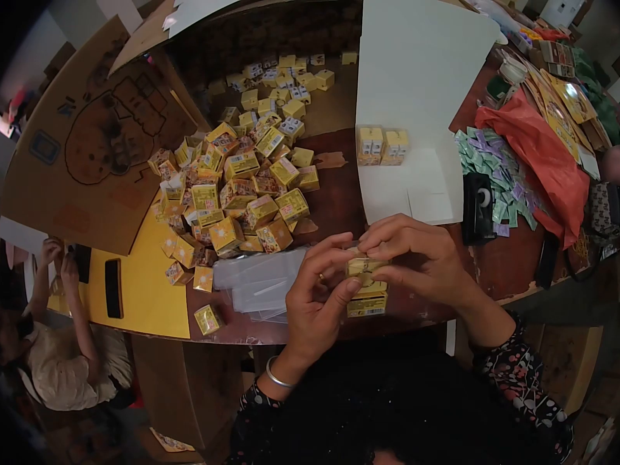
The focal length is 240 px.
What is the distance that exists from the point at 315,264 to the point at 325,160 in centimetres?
33.7

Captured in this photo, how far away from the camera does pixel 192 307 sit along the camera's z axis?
454 millimetres

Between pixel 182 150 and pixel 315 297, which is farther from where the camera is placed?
pixel 182 150

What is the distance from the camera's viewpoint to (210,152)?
0.35 metres

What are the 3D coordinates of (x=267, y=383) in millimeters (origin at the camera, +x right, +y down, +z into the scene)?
(-70, 229, 305)

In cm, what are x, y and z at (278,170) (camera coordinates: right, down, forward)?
(-5.6, -10.6, 39.9)

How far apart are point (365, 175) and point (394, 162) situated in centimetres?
7.1

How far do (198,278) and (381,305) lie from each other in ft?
1.17

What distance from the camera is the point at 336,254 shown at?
23.5cm

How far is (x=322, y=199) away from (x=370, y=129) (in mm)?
175

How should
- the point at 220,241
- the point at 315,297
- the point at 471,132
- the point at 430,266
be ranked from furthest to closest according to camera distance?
1. the point at 471,132
2. the point at 220,241
3. the point at 315,297
4. the point at 430,266

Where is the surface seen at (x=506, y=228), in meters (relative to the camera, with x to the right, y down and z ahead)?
(0.471, -0.011, 0.428)

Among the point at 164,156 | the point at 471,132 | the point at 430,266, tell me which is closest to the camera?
the point at 430,266

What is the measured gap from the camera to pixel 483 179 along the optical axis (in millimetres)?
401

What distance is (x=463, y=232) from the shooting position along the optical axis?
435 millimetres

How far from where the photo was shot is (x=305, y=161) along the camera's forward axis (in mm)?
468

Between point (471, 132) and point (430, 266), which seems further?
point (471, 132)

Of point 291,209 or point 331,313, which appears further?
point 291,209

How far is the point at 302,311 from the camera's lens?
23.9 centimetres

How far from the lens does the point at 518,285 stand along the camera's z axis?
394 millimetres

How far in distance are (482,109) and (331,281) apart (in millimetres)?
597

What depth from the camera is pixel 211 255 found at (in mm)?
451

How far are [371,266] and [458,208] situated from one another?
0.30 meters
